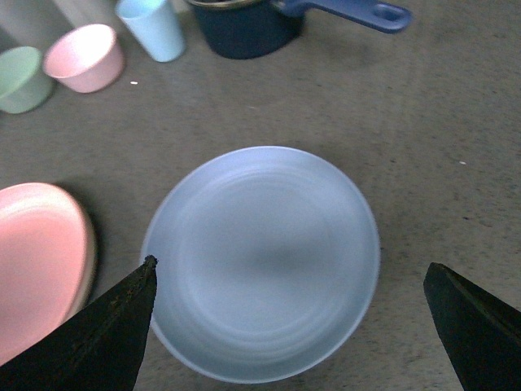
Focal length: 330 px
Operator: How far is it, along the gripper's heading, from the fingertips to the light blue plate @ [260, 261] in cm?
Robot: 16.1 centimetres
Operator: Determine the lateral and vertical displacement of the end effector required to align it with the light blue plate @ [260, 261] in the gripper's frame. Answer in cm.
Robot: Left 0.8 centimetres and down 13.5 centimetres
